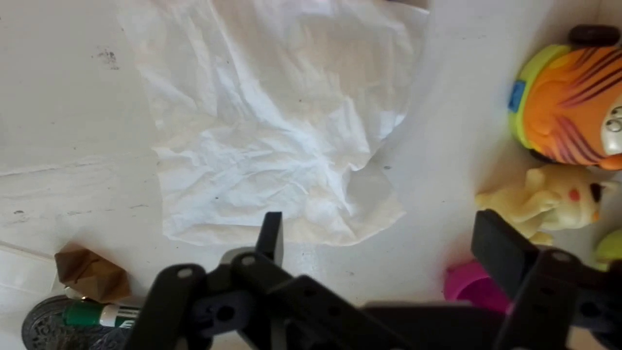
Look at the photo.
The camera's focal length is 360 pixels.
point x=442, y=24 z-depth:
25.0 cm
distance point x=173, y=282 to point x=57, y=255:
24.8 cm
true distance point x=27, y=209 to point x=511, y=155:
38.9 cm
